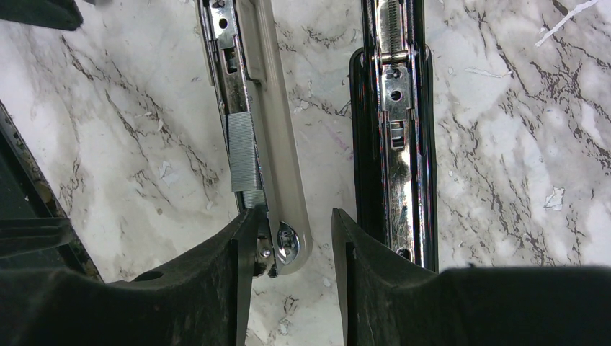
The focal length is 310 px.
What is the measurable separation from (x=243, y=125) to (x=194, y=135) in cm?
5.2

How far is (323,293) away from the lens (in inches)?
7.27

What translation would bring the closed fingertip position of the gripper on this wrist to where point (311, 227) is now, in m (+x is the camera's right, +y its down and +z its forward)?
(0.008, 0.011, 0.028)

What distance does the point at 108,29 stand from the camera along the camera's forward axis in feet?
0.575

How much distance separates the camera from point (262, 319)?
19.8 centimetres

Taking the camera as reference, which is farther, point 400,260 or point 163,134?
point 163,134

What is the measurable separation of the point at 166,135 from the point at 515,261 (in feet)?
0.663

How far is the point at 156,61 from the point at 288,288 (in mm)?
152

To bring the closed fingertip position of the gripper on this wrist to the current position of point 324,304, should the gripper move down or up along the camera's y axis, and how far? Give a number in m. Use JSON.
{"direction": "down", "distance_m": 0.059}

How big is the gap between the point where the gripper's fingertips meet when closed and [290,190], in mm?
19

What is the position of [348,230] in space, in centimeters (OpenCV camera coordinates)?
(1.4, 1.9, 11.0)

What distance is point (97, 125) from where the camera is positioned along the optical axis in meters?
0.191

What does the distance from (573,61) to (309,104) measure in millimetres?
119

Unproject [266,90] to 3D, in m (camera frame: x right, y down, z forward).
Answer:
(-0.020, -0.041, 0.152)

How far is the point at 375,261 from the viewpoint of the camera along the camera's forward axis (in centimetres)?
8.3

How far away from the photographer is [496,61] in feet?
0.463

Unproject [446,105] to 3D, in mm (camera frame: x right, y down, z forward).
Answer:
(67, -33, 149)

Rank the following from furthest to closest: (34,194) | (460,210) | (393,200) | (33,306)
(34,194) → (460,210) → (393,200) → (33,306)

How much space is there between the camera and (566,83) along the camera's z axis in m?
0.137

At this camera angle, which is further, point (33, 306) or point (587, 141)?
point (587, 141)

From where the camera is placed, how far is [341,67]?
0.155 meters

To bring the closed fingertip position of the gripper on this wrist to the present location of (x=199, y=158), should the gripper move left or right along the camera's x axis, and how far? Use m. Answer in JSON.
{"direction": "left", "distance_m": 0.057}

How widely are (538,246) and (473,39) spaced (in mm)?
107

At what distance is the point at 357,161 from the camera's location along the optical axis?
0.156 meters

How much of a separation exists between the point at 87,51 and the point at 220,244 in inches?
6.34

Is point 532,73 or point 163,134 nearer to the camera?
point 532,73

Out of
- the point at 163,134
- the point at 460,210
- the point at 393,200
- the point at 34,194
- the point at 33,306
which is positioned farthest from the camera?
the point at 34,194
